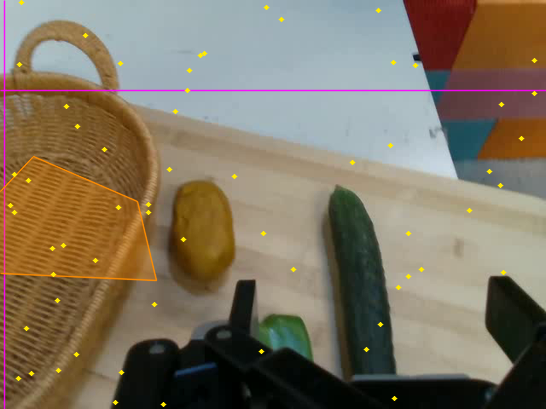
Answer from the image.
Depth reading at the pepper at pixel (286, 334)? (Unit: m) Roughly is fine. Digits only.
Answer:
0.41
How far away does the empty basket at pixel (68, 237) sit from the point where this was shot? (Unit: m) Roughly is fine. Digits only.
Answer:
0.48
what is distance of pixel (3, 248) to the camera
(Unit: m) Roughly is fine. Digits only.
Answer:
0.47
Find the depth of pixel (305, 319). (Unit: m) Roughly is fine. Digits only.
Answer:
0.45
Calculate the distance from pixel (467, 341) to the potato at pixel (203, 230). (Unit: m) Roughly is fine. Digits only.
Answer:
0.24
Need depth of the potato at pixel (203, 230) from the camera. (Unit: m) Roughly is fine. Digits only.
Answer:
0.43
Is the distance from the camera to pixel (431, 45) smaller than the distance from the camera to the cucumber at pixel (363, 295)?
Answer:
No
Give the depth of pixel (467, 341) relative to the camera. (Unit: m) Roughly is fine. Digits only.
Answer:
0.44
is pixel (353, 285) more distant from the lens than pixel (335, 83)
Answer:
No
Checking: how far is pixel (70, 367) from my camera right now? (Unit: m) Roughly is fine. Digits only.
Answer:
0.35
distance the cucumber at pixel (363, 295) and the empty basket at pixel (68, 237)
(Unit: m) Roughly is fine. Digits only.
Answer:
0.27
